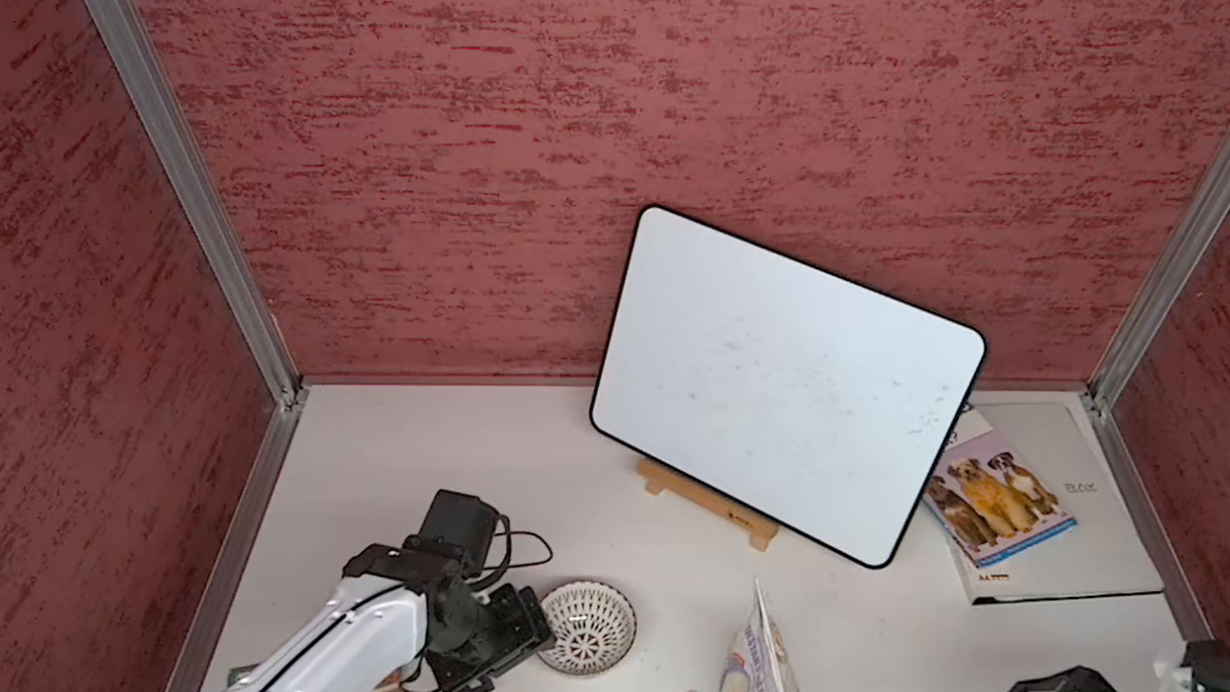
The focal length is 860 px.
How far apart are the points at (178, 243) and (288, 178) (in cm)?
15.0
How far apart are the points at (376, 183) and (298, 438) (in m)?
0.371
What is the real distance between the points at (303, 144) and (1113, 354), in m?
1.092
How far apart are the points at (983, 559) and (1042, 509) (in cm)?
11.6
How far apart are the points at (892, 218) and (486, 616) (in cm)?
68.7
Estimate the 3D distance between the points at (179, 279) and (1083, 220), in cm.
109.6
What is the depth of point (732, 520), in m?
1.025
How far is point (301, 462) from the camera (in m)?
1.150
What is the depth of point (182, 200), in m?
1.009
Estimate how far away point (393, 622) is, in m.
0.588
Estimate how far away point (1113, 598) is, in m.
0.991
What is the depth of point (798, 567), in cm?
102.3
